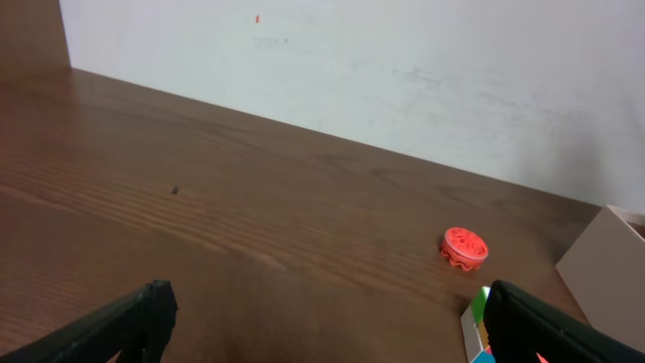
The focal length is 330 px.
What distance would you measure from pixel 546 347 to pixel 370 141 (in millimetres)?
552

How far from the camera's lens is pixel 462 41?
0.504 m

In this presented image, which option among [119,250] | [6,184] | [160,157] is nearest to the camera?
[119,250]

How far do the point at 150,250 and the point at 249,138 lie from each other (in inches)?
10.57

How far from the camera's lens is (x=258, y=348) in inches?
9.91

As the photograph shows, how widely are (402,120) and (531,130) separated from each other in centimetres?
22.1

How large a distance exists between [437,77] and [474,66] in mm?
57

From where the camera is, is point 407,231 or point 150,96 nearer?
point 407,231

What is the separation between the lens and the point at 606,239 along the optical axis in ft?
1.171

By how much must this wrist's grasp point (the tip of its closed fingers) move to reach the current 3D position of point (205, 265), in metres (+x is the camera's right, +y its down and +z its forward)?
(-0.112, 0.044, 0.211)

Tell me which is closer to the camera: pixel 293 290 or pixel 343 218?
pixel 293 290

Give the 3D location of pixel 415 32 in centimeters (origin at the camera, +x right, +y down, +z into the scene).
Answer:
(14.1, -23.3, 50.7)

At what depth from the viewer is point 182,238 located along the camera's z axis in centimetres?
32.7

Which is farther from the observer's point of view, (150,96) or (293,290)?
(150,96)

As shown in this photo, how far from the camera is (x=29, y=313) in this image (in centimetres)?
23.6

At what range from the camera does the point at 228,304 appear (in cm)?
27.8

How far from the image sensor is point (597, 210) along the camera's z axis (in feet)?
1.966

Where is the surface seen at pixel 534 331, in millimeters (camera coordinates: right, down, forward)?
(49, 35, 76)

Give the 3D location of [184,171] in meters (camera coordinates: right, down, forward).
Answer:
(-0.182, -0.014, 0.422)

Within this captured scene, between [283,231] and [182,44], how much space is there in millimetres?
405

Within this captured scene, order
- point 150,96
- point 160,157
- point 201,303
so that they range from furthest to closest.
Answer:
point 150,96, point 160,157, point 201,303

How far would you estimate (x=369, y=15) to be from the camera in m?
0.503

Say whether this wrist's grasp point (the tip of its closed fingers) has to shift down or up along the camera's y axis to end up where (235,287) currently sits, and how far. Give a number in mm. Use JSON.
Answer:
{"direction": "down", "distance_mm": 61}

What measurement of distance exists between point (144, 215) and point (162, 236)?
0.039 m

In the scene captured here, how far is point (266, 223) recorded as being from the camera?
37.4 centimetres

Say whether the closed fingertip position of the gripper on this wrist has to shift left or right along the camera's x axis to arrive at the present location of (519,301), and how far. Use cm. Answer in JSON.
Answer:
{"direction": "right", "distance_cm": 5.0}

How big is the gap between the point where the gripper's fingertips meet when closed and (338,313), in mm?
217
